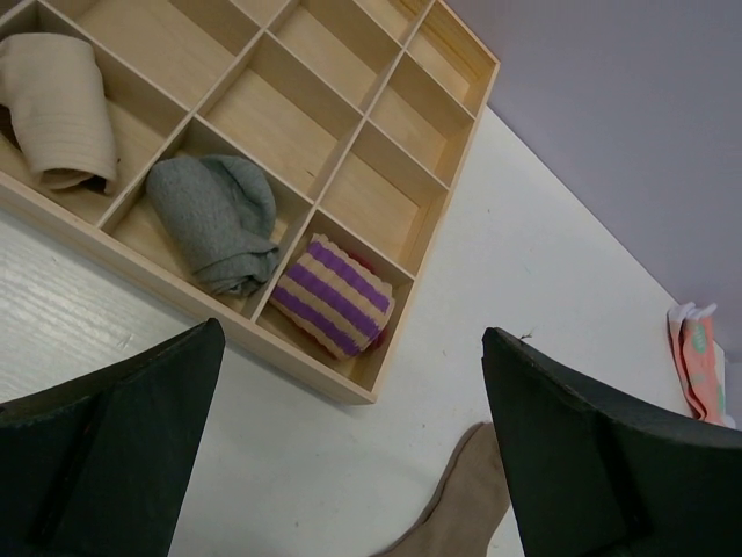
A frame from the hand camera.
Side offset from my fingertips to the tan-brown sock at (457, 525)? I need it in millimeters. 86 millimeters right
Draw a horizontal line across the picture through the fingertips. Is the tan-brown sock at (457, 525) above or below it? below
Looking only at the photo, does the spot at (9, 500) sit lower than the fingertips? yes
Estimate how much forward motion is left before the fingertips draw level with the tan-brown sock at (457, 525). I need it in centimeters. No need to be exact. 1 centimeter
